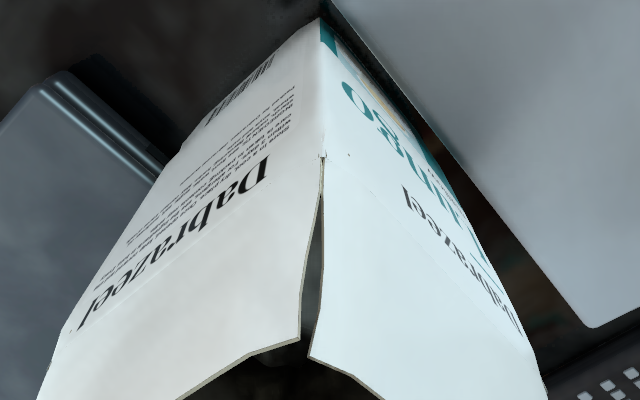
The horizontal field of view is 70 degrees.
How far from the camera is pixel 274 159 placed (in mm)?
75

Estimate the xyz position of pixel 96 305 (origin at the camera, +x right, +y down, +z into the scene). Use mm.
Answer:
(-45, 21, 91)

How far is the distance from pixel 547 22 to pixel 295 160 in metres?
0.112

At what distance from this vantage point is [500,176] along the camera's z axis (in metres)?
0.167

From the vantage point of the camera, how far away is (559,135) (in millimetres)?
159

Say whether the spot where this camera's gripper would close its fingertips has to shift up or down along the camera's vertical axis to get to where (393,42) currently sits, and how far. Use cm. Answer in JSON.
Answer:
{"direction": "up", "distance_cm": 5.5}

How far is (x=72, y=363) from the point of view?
0.079 metres

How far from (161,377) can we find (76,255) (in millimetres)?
164

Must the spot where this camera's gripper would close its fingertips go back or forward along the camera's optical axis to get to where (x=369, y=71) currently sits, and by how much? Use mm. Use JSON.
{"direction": "forward", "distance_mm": 43}

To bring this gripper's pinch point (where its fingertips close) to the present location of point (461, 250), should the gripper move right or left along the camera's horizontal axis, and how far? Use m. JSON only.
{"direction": "right", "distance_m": 0.036}

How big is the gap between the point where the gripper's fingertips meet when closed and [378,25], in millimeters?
64

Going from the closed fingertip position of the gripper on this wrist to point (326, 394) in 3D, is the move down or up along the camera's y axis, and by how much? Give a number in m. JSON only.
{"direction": "down", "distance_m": 0.054}

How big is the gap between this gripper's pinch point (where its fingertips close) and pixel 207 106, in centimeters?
7.9

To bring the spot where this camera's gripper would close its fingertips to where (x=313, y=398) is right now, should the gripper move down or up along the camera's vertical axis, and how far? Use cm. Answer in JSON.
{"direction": "down", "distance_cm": 5.7}

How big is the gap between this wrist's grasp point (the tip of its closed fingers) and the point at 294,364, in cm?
5.3

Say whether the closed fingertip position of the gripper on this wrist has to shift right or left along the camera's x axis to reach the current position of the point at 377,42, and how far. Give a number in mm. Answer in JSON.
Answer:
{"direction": "right", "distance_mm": 23}

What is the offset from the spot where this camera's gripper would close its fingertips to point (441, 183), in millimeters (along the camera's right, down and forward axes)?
(43, -11, 3)

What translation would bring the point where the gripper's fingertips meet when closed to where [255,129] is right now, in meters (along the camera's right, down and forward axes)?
(-0.009, -0.021, -0.040)

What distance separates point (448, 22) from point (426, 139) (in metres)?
0.065

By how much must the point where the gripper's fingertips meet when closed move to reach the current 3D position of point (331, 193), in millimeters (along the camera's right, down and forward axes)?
(6, -7, -78)
